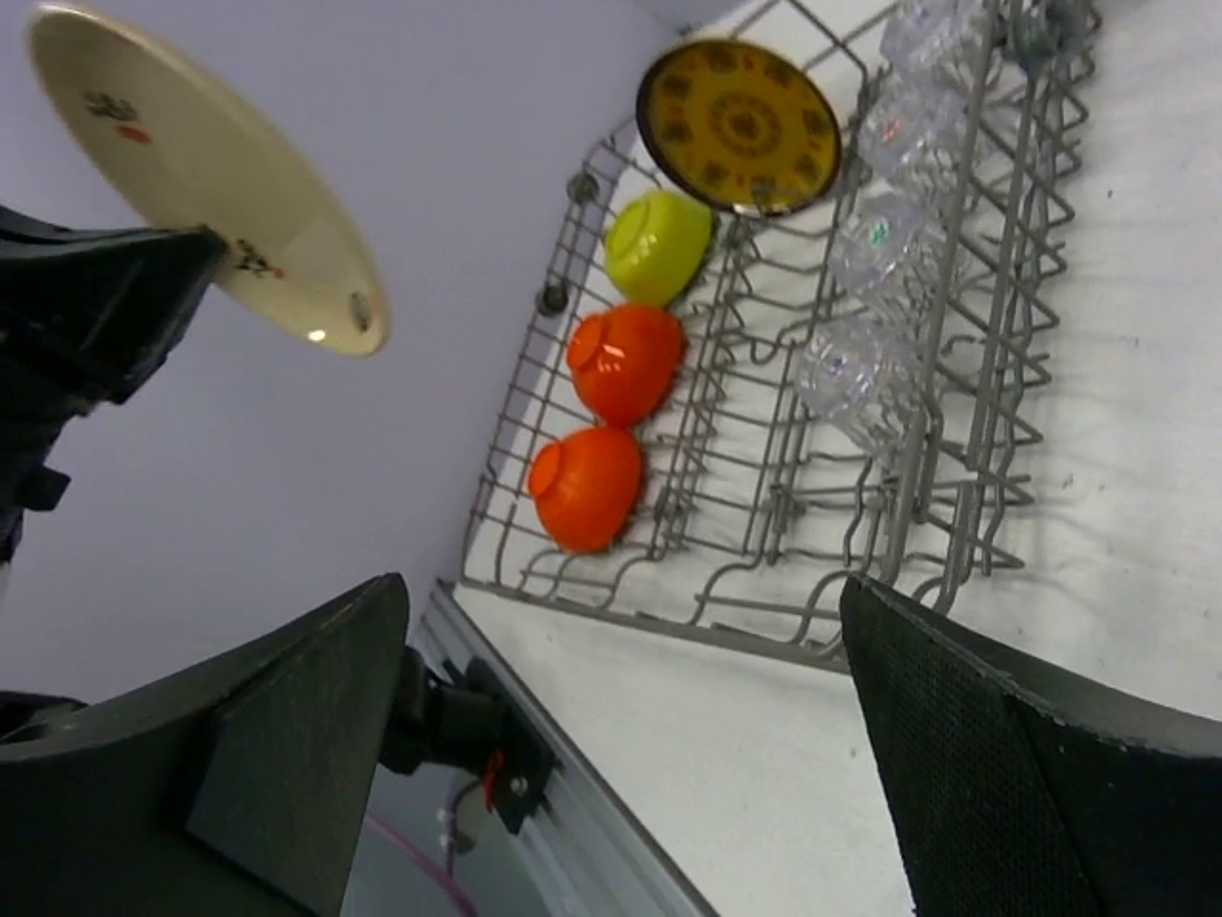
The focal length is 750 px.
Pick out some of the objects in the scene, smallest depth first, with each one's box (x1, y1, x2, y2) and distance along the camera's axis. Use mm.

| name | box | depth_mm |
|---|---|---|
| clear glass | [792, 313, 920, 466] | 334 |
| clear glass | [829, 193, 947, 340] | 344 |
| clear glass | [857, 80, 968, 212] | 360 |
| metal dish rack | [462, 0, 1094, 671] | 475 |
| yellow patterned plate | [636, 40, 842, 216] | 523 |
| orange bowl | [527, 426, 643, 552] | 576 |
| orange bowl | [567, 304, 684, 428] | 593 |

